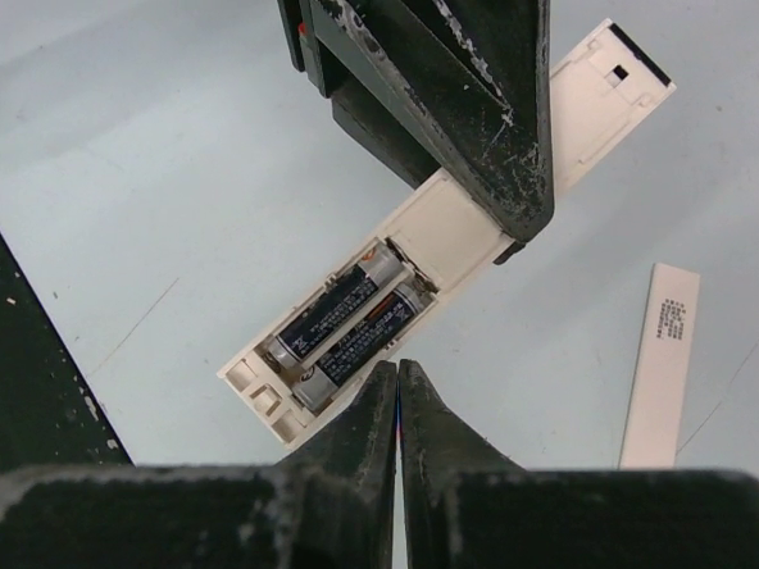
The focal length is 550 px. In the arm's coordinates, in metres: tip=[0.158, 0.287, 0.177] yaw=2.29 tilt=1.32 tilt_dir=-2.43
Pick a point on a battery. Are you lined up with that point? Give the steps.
Battery: at (373, 332)
Going straight down, the gripper lands at: (393, 466)
Offset right in the image ≈ -0.006 m
Offset up in the image ≈ 0.008 m
Image right, in the arm's axes = (cos(yaw), sin(yaw)) = (cos(2.29), sin(2.29)) = (-0.659, 0.752)
Image up, in the arm's axes = (-sin(yaw), cos(yaw)) = (-0.752, -0.659)
Move = offset right * image right + offset up * image up = -0.006 * (-0.659, 0.752) + 0.008 * (-0.752, -0.659) = (-0.002, -0.010) m
New position = tip + move = (0.158, 0.287) + (-0.002, -0.010) = (0.156, 0.277) m
Length of the move = sqrt((-0.002)^2 + (-0.010)^2) = 0.010 m
Lined up (within 0.02 m)? 0.010 < 0.02, so yes
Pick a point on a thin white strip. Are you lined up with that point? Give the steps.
Thin white strip: at (649, 445)
Going straight down, the gripper lands at: (393, 466)
Offset right in the image ≈ 0.142 m
Offset up in the image ≈ 0.012 m
Image right, in the arm's axes = (cos(yaw), sin(yaw)) = (cos(2.29), sin(2.29)) = (-0.659, 0.752)
Image up, in the arm's axes = (-sin(yaw), cos(yaw)) = (-0.752, -0.659)
Move = offset right * image right + offset up * image up = 0.142 * (-0.659, 0.752) + 0.012 * (-0.752, -0.659) = (-0.103, 0.099) m
New position = tip + move = (0.158, 0.287) + (-0.103, 0.099) = (0.055, 0.386) m
Length of the move = sqrt((-0.103)^2 + 0.099^2) = 0.143 m
Lined up (within 0.02 m)? 0.143 >= 0.02, so no
